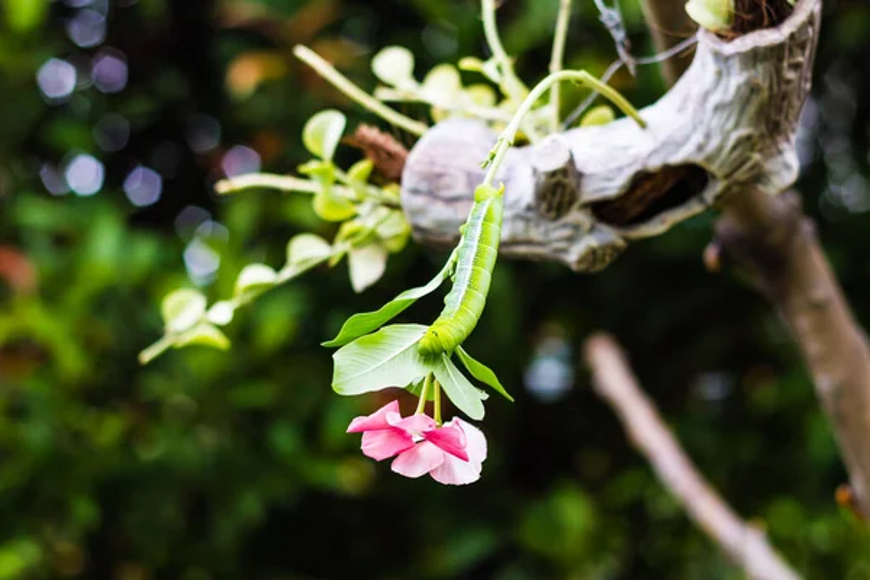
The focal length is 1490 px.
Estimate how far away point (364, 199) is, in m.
0.723
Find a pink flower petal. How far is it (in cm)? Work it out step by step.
Pixel: (418, 460)
Edge pixels: (393, 469), (444, 453)
Span in pixels = √((444 - 393)² + (469 - 453)²) = 53 px
Actual span ≈ 1.7 cm
Depth = focal length × actual span / span in pixels = 1490 × 1.7 / 53 = 47.8 cm
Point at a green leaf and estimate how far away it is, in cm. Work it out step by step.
Pixel: (387, 309)
Edge pixels: (324, 345), (454, 263)
Span in pixels = √((454 - 324)² + (345 - 263)²) = 154 px
Actual span ≈ 4.9 cm
Depth = focal length × actual span / span in pixels = 1490 × 4.9 / 154 = 47.4 cm
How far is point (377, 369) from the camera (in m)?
0.466
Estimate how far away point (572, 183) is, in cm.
62.0
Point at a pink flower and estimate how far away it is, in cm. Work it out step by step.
Pixel: (422, 444)
Edge pixels: (350, 425), (483, 460)
Span in pixels = √((483 - 350)² + (460 - 425)²) = 138 px
Actual span ≈ 4.5 cm
Depth = focal length × actual span / span in pixels = 1490 × 4.5 / 138 = 48.6 cm
